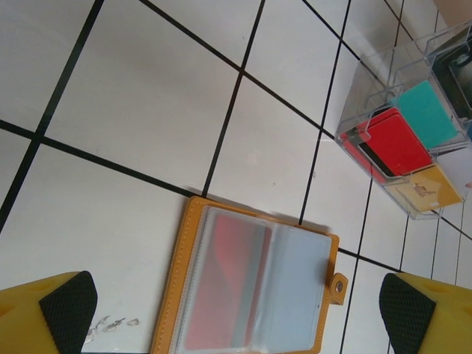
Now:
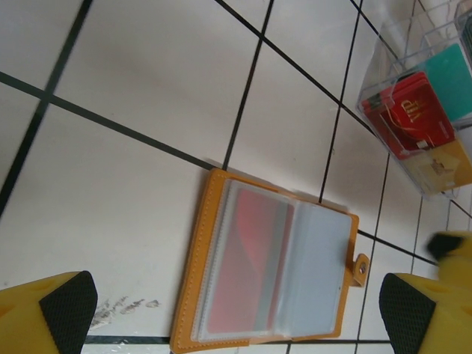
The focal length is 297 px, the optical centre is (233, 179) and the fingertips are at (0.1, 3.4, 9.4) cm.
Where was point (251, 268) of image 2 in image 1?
[228, 288]
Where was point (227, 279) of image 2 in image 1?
[205, 299]
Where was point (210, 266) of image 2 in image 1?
[188, 287]
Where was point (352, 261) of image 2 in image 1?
[330, 280]
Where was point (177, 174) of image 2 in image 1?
[159, 202]
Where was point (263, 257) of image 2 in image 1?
[241, 278]
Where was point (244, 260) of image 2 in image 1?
[221, 281]
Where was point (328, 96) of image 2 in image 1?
[308, 122]
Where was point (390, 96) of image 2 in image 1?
[365, 129]
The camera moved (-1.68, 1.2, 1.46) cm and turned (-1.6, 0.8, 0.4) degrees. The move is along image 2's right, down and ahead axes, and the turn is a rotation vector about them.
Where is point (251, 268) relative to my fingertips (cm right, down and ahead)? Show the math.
Match in image 1: (228, 288)
Lens distortion: small
Corrected for the turn = (228, 288) rotated by (1.6, -0.8, -0.4) degrees = (225, 279)
Parallax in x = 225 - 251 = -26 px
Pixels from centre = 225 - 233 = -8 px
Depth = (focal length × move right - pixels from centre × move ahead) / parallax = (297 × (-1.68) - (-8) × 1.46) / (-26) = (-498.96 - (-11.68)) / (-26) = -487.28 / (-26) = 18.7 cm
Right of the camera = (x - centre x) × depth / focal length = (251 - 233) × 18.7 / 297 = 1.1 cm
Down from the camera = (y - centre y) × depth / focal length = (268 - 179) × 18.7 / 297 = 5.6 cm
From the fingertips = (right, down, depth) - fingertips = (1.1, 5.6, 18.7) - (0.1, 3.4, 9.4) = (1.0, 2.2, 9.3) cm
Would closing now pinch that exact spot? no
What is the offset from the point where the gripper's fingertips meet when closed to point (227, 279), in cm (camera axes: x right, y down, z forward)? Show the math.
Match in image 1: (205, 299)
Lens distortion: small
Corrected for the turn = (205, 299) rotated by (1.6, -0.8, -0.4) degrees = (202, 290)
Parallax in x = 202 - 227 = -25 px
Pixels from centre = 202 - 233 = -31 px
Depth = (focal length × move right - pixels from centre × move ahead) / parallax = (297 × (-1.68) - (-31) × 1.46) / (-25) = (-498.96 - (-45.26)) / (-25) = -453.7 / (-25) = 18.1 cm
Right of the camera = (x - centre x) × depth / focal length = (227 - 233) × 18.1 / 297 = -0.4 cm
Down from the camera = (y - centre y) × depth / focal length = (279 - 179) × 18.1 / 297 = 6.1 cm
From the fingertips = (right, down, depth) - fingertips = (-0.4, 6.1, 18.1) - (0.1, 3.4, 9.4) = (-0.5, 2.7, 8.7) cm
Would closing now pinch that exact spot? no
